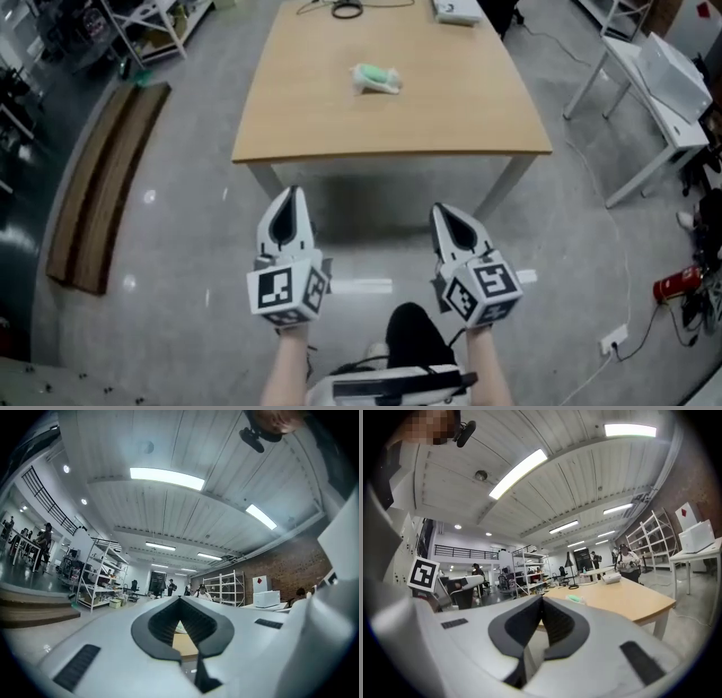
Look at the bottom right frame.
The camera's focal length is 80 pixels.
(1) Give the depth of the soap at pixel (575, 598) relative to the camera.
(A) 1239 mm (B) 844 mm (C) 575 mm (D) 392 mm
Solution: (C) 575 mm
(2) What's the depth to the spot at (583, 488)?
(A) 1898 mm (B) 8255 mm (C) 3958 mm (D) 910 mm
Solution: (A) 1898 mm
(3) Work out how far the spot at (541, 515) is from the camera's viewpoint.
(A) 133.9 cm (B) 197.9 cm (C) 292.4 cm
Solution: (C) 292.4 cm
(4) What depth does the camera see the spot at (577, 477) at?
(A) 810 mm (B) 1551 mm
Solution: (B) 1551 mm
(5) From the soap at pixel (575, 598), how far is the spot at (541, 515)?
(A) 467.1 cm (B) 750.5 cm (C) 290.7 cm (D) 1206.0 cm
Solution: (C) 290.7 cm
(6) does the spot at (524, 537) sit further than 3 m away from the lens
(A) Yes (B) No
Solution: (A) Yes
